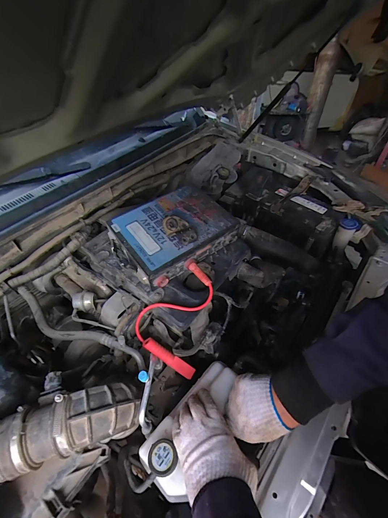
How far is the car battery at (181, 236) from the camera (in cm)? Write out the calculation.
Edge pixels: (131, 256), (217, 203)
Physical size ≈ 27.9 cm
Size in the image = sqrt((217 - 131)^2 + (256 - 203)^2) = 101 px
Focal length ≈ 250 px
Distance from the camera = focal length * physical size / size in the image = 250 * 27.9 / 101 = 69.1 cm
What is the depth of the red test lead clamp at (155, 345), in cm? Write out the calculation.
Edge pixels: (210, 279), (144, 348)
Physical size ≈ 23.1 cm
Size in the image = sqrt((210 - 144)^2 + (348 - 279)^2) = 95 px
Distance from the camera = focal length * physical size / size in the image = 250 * 23.1 / 95 = 60.8 cm
